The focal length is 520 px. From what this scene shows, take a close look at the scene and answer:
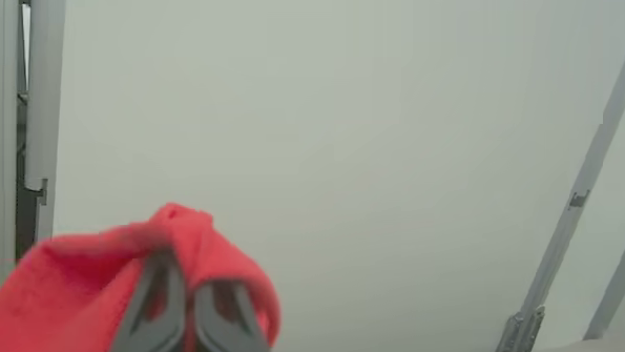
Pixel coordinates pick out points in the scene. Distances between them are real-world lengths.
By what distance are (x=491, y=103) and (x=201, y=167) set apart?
0.49 meters

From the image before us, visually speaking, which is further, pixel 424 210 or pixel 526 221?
pixel 526 221

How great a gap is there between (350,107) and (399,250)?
0.934 ft

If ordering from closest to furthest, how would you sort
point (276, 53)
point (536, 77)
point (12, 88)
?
point (12, 88), point (276, 53), point (536, 77)

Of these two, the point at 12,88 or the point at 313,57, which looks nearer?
the point at 12,88

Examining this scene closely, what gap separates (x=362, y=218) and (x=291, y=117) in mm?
222

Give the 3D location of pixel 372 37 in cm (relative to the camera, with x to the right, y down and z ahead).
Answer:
(7.3, -18.0, 72.8)

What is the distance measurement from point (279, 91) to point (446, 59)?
0.27 metres

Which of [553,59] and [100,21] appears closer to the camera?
[100,21]

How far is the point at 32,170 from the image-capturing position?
0.53 metres

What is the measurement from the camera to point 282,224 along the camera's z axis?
2.462 feet

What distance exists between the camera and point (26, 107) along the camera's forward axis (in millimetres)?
508

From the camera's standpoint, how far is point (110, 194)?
591 millimetres

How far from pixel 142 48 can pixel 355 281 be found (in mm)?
516

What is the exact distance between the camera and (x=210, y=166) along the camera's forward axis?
65.6cm

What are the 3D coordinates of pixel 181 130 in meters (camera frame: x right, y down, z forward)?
(-0.159, -0.056, 0.616)

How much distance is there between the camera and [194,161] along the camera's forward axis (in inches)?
25.18

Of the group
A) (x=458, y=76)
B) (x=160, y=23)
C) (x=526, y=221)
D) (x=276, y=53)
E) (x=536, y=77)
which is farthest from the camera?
(x=526, y=221)

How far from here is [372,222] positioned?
0.85 m

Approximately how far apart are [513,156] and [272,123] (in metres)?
0.48

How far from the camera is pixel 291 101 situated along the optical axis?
2.269 ft

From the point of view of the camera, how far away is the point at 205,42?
0.60 m

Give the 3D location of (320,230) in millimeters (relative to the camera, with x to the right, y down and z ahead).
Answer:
(11, 83, 795)
